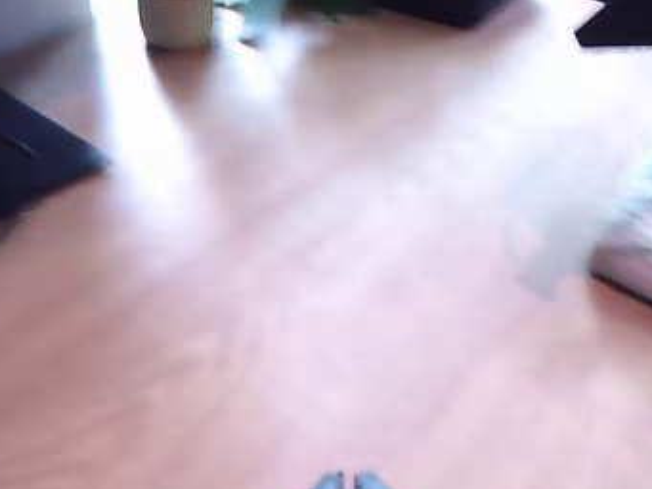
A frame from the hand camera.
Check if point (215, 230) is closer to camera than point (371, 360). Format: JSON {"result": false}
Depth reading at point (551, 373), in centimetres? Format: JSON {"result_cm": 40.9}
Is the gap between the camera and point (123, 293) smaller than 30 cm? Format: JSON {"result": false}
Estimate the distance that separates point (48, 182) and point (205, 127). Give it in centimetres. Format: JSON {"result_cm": 11.5}
